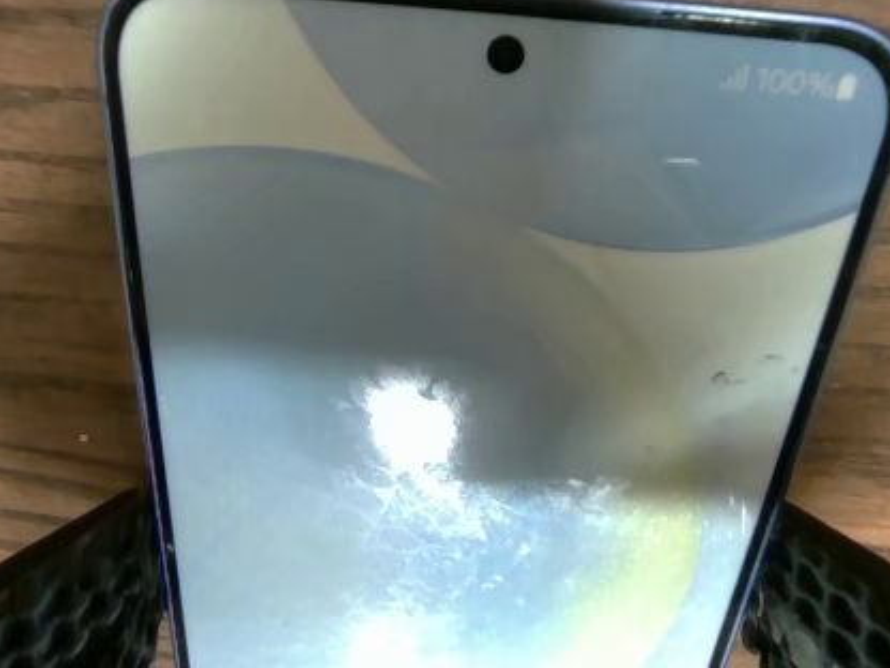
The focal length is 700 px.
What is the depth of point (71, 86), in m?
0.072
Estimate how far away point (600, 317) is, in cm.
7.8
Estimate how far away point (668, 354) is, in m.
0.079
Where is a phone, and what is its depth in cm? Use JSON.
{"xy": [497, 204], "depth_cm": 7.3}
